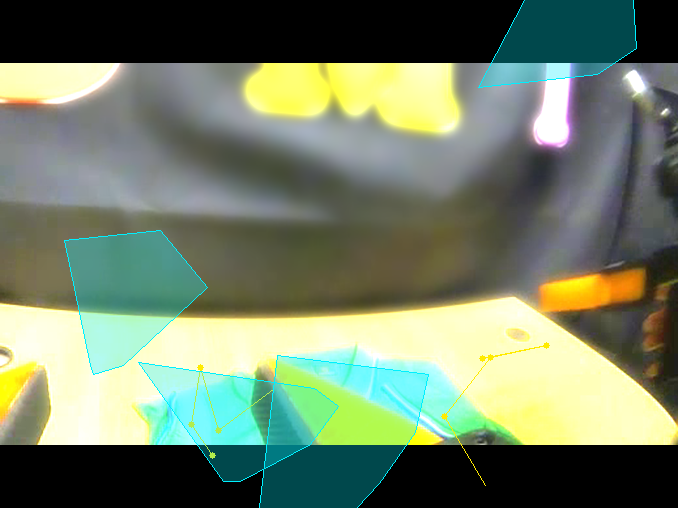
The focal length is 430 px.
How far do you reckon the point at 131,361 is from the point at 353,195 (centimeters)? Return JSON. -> {"estimate_cm": 38.0}
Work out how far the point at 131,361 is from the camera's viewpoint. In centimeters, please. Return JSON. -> {"estimate_cm": 42.7}
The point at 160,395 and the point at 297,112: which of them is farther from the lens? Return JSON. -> {"estimate": "point at 297,112"}
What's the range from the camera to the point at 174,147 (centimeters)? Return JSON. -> {"estimate_cm": 46.9}
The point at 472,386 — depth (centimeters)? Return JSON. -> {"estimate_cm": 52.8}
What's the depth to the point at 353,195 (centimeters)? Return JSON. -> {"estimate_cm": 58.5}
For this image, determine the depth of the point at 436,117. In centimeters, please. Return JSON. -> {"estimate_cm": 60.5}
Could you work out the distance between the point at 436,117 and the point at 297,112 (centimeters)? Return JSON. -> {"estimate_cm": 22.8}
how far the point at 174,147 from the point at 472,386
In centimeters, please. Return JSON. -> {"estimate_cm": 53.1}
